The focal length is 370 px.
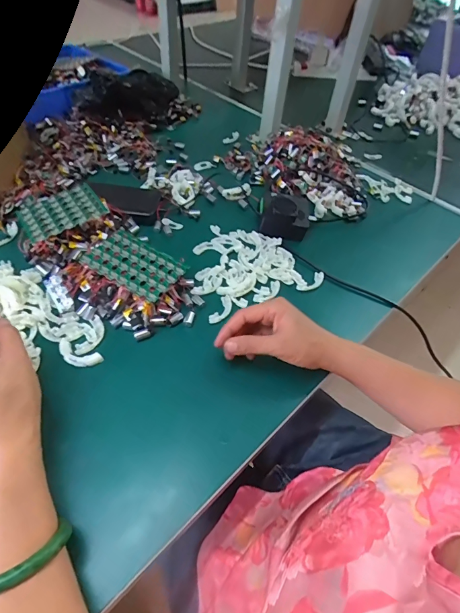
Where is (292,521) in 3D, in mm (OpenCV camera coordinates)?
(61, 210, 364)

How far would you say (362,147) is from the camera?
0.843m

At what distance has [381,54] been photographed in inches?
45.66

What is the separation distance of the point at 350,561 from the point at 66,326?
1.286 ft

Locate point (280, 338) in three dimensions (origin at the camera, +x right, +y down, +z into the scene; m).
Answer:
(0.056, 0.036, 0.418)

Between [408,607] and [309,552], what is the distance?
0.218ft

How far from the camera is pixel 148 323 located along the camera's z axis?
470 mm

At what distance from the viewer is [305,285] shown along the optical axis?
1.777 feet

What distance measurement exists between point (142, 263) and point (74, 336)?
0.418 ft

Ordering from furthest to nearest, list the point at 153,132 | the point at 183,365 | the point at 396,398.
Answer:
the point at 153,132
the point at 183,365
the point at 396,398

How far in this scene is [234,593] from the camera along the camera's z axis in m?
0.380

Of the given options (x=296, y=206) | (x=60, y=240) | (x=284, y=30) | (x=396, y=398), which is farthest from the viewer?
(x=284, y=30)

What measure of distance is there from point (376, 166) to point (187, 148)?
400 millimetres

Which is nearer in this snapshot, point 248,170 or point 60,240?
point 60,240

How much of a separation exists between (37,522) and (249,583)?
0.702ft

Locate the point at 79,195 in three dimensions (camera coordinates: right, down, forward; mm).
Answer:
(-227, -167, 563)

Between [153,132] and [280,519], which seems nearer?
[280,519]

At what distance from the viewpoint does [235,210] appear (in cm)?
65.4

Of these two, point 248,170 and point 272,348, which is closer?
point 272,348

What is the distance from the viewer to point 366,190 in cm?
71.7

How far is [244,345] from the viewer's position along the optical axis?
1.390 ft

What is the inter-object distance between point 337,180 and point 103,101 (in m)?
0.530

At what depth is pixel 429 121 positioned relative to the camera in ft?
3.040
